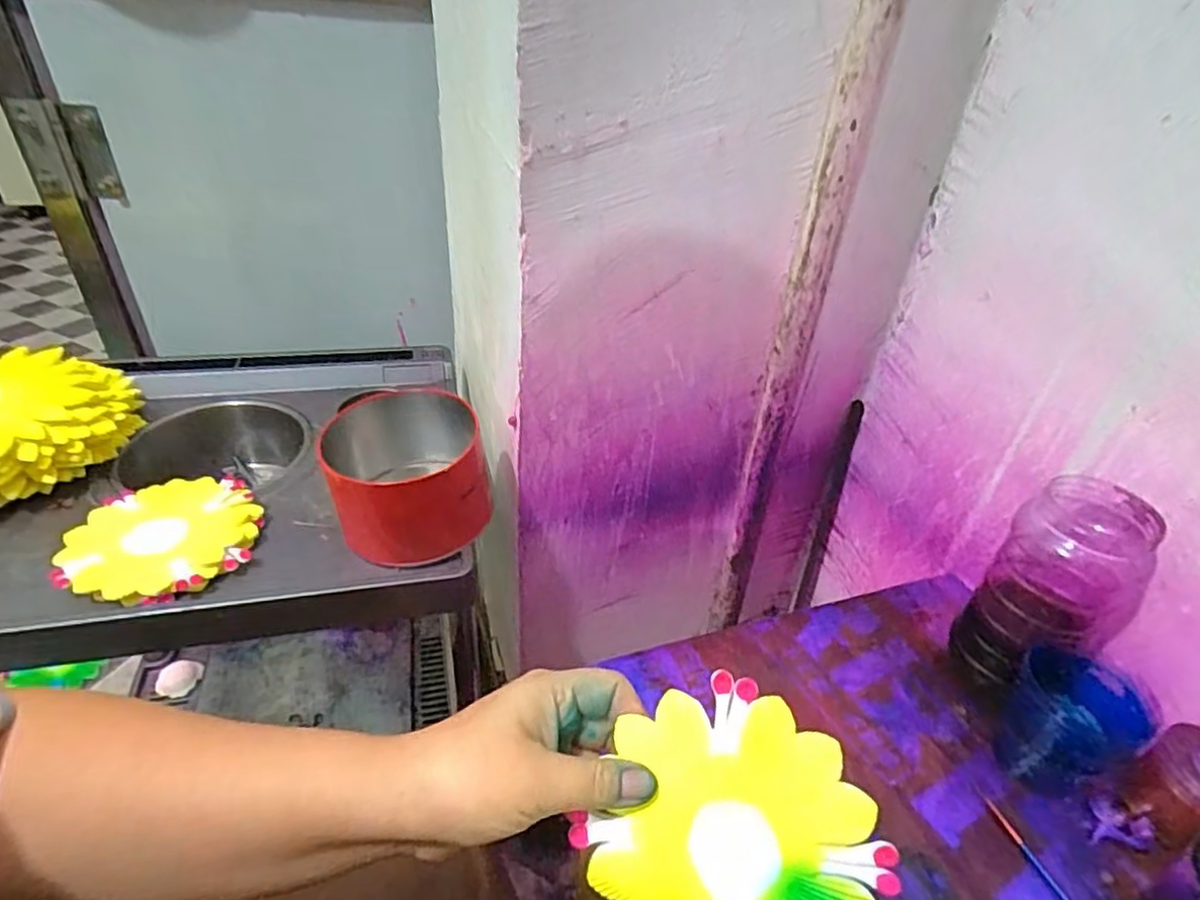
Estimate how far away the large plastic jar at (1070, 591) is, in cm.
46.6
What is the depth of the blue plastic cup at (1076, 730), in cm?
43.5
